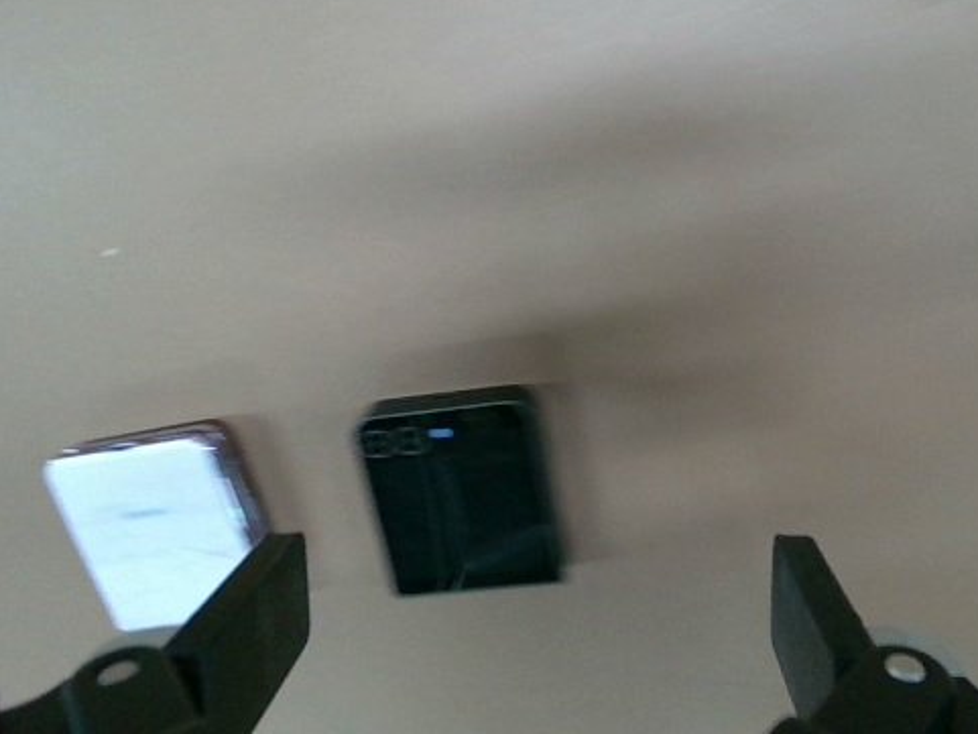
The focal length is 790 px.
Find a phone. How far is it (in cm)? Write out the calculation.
Location: (161, 509)
Endpoints: (79, 554), (251, 485)
Apparent size = √((251 − 79)² + (554 − 485)²) = 185 px
Physical size ≈ 8.0 cm
Depth = focal length × physical size / apparent size = 790 × 8.0 / 185 = 34.2 cm
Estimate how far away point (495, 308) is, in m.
0.301
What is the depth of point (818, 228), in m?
0.285
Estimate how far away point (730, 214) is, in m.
0.285
